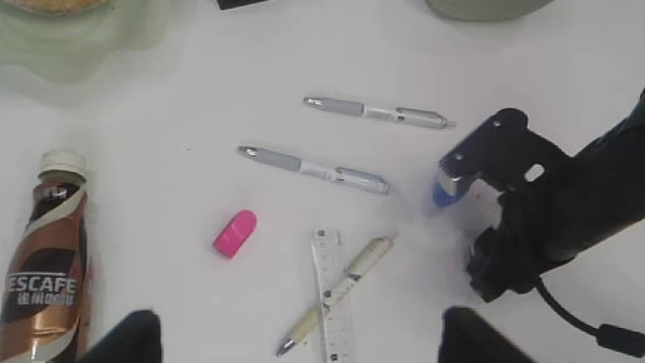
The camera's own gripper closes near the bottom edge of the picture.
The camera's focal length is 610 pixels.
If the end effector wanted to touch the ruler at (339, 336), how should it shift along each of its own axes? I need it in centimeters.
3.5 right; 21.5 down; 31.9 forward
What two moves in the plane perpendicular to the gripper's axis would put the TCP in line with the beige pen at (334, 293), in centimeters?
3.1 right; 18.6 down
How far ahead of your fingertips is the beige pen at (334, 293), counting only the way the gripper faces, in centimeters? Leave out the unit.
33.6
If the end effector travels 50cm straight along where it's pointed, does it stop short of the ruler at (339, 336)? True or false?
false
